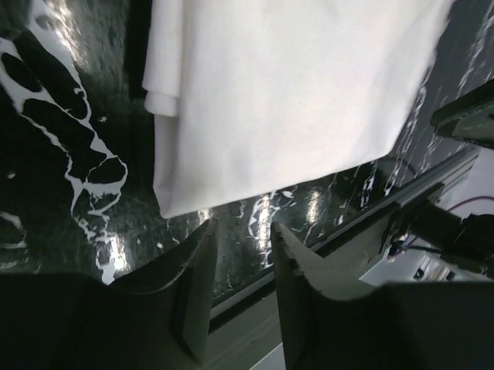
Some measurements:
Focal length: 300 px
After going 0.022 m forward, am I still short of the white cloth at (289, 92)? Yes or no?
Yes

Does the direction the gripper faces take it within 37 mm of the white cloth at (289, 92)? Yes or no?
No

